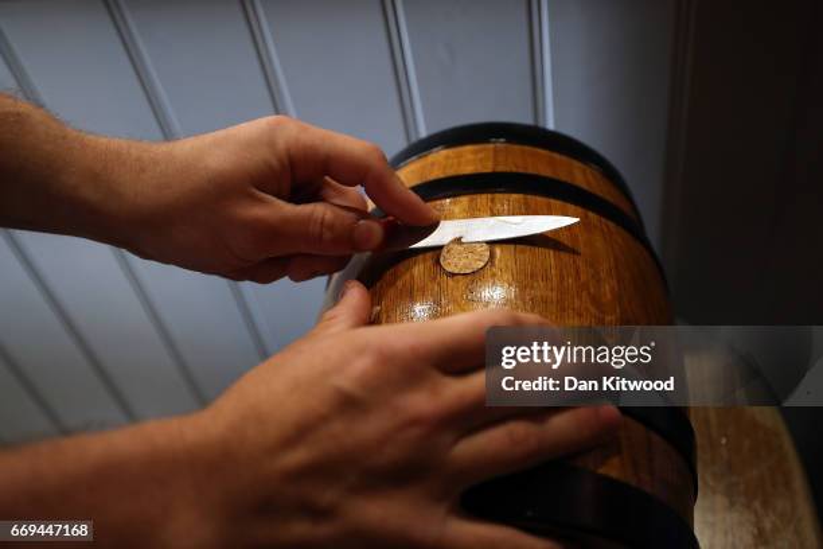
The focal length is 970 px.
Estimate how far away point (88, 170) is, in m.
0.57
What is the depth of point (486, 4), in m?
0.71
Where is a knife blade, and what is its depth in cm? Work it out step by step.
Pixel: (469, 230)
Endpoints: (383, 240), (578, 220)
Size in the image = sqrt((578 - 383)^2 + (240 - 220)^2) = 196 px
Real size ≈ 10.3 cm
Depth = focal length * real size / size in the image = 970 * 10.3 / 196 = 51.0 cm
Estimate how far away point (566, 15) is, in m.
0.71
